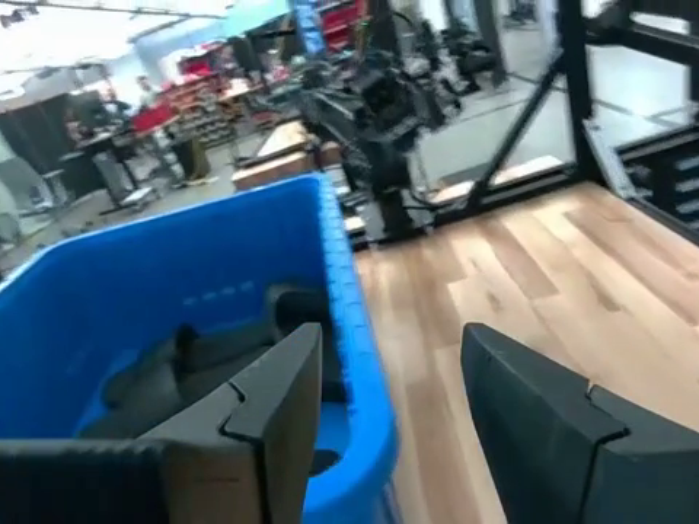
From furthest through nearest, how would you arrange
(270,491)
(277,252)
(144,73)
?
(144,73) > (277,252) > (270,491)

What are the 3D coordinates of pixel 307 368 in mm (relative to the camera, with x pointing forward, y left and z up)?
(82, 7, -19)

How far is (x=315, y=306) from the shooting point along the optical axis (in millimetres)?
615

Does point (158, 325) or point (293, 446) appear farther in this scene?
point (158, 325)

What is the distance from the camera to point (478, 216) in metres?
0.863

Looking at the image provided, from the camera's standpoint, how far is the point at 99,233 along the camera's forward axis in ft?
2.267

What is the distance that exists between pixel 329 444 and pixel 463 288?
307 mm

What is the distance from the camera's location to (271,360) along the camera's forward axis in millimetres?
83

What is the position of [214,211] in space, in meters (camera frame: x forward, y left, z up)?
(0.696, 0.197, 0.074)

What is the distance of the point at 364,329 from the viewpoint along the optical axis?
31.5cm

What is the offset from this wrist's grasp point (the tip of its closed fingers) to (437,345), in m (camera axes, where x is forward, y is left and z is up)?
(0.477, -0.098, -0.084)

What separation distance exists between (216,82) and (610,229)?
242.46 inches

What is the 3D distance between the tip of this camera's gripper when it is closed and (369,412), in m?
0.146

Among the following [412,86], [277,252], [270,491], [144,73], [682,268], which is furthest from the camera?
[144,73]

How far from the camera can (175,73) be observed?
5873 mm

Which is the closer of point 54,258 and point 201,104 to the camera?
point 54,258

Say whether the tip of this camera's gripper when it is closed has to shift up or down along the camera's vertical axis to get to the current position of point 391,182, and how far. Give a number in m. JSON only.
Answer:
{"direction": "up", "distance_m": 0.162}

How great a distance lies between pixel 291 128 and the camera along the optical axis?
2.468m

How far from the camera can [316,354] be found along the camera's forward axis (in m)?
0.093

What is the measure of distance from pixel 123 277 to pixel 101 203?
5790 mm

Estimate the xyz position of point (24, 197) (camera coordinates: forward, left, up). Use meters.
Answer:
(5.337, 3.659, 0.729)

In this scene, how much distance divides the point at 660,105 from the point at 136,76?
547.8cm

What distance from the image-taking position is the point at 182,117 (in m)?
6.104

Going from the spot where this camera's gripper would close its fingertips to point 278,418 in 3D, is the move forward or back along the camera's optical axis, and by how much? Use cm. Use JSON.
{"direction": "back", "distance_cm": 4.6}

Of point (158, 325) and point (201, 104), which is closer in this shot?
point (158, 325)

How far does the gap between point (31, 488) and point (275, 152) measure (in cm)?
209.1

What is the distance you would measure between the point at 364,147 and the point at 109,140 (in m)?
5.796
